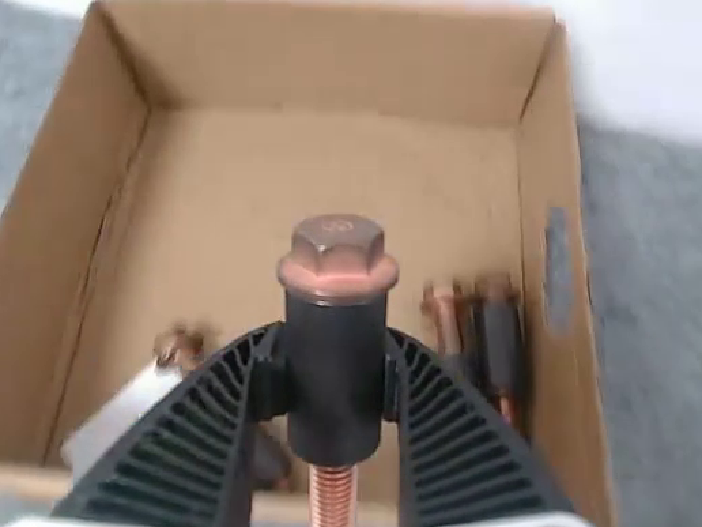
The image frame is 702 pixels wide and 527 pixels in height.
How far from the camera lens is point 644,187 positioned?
0.297 metres

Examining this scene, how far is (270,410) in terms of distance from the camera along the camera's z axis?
115mm

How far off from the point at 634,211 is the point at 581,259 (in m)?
0.105

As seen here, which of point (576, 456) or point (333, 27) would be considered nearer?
point (576, 456)

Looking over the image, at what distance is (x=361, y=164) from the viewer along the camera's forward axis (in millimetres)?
300

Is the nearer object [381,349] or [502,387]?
[381,349]

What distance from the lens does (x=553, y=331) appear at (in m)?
0.224

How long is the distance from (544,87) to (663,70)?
67mm

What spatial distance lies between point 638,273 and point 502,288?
0.070 metres

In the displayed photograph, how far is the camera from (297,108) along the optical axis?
12.25 inches

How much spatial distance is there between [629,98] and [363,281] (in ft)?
0.835

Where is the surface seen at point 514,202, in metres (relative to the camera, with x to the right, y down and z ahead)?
(0.078, -0.029, 0.289)

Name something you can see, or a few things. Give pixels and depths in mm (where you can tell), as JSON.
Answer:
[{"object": "black cylindrical sleeve", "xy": [331, 390], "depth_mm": 113}, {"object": "open brown cardboard box", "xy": [331, 56], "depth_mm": 278}, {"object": "hex-headed metal bolt", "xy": [339, 255]}]

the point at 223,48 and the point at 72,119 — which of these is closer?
the point at 72,119

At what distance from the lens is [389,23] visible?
26.1 cm

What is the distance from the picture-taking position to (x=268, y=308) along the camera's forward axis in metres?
0.268

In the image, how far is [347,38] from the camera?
0.269 m

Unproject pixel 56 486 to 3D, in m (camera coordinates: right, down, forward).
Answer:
(-0.082, 0.062, 0.176)
